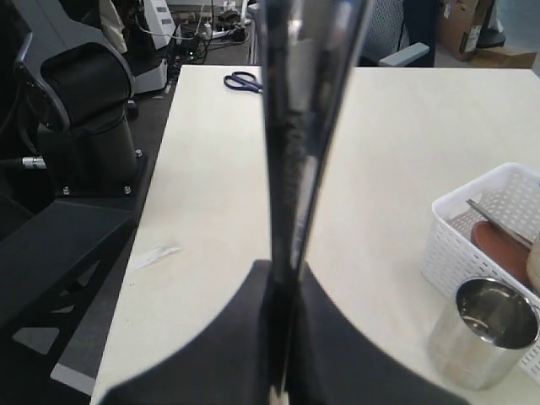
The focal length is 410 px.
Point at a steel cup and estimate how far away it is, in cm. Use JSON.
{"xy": [482, 341], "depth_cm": 31.7}
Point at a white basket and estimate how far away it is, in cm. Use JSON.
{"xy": [472, 220], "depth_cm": 45.7}
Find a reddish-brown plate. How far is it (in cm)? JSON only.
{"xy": [506, 245], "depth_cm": 43.6}
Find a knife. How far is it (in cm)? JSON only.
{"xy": [498, 222], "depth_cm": 45.5}
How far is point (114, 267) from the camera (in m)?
0.51
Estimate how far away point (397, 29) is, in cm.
135.5
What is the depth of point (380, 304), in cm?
43.3
